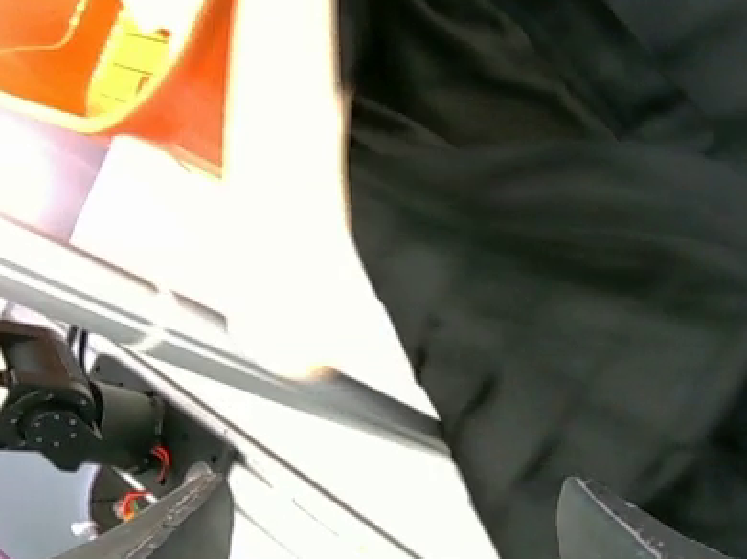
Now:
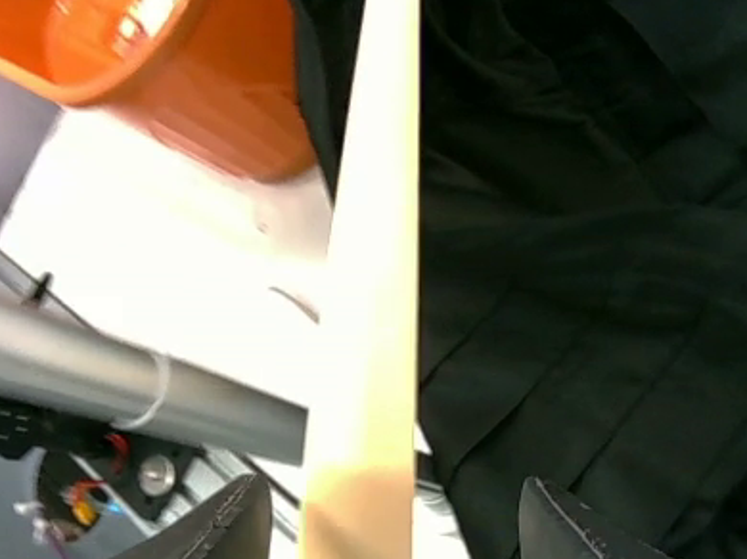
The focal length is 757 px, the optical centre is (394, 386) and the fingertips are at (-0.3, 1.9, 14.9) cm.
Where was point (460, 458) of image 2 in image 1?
[460, 416]
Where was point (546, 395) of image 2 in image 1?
[528, 339]
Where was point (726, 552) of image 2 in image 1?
[722, 490]
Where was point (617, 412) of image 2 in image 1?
[594, 356]
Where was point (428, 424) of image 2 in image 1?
[429, 381]
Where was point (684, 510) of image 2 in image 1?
[661, 453]
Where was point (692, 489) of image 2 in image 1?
[669, 432]
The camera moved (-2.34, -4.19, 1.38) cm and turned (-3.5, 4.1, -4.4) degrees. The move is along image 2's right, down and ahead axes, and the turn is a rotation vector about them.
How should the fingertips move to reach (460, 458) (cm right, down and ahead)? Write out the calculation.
In image 1: (460, 416)
Lens distortion: small
With the camera's turn undone = (460, 416) rotated by (3.5, -4.1, 4.4) degrees = (405, 373)
Parallax in y = 373 - 458 = -85 px
Pixels from centre = 373 - 386 = -13 px
Depth = (focal length × move down - pixels from centre × move ahead) / parallax = (757 × (-4.19) - (-13) × 1.38) / (-85) = (-3171.83 - (-17.94)) / (-85) = -3153.89 / (-85) = 37.1 cm
Right of the camera = (x - centre x) × depth / focal length = (460 - 394) × 37.1 / 757 = 3.2 cm
Down from the camera = (y - centre y) × depth / focal length = (458 - 386) × 37.1 / 757 = 3.5 cm
Offset = (right, down, depth) - fingertips = (3.2, 3.5, 37.1) - (-0.3, 1.9, 14.9) = (3.5, 1.6, 22.2) cm
Is that point where the fingertips would close? no
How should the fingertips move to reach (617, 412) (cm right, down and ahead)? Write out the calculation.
In image 1: (594, 356)
Lens distortion: small
With the camera's turn undone = (594, 356) rotated by (3.5, -4.1, 4.4) degrees = (541, 324)
Parallax in y = 324 - 412 = -88 px
Pixels from centre = 324 - 386 = -62 px
Depth = (focal length × move down - pixels from centre × move ahead) / parallax = (757 × (-4.19) - (-62) × 1.38) / (-88) = (-3171.83 - (-85.56)) / (-88) = -3086.27 / (-88) = 35.1 cm
Right of the camera = (x - centre x) × depth / focal length = (617 - 394) × 35.1 / 757 = 10.3 cm
Down from the camera = (y - centre y) × depth / focal length = (412 - 386) × 35.1 / 757 = 1.2 cm
Offset = (right, down, depth) - fingertips = (10.3, 1.2, 35.1) - (-0.3, 1.9, 14.9) = (10.6, -0.7, 20.2) cm
Is that point where the fingertips would close? no
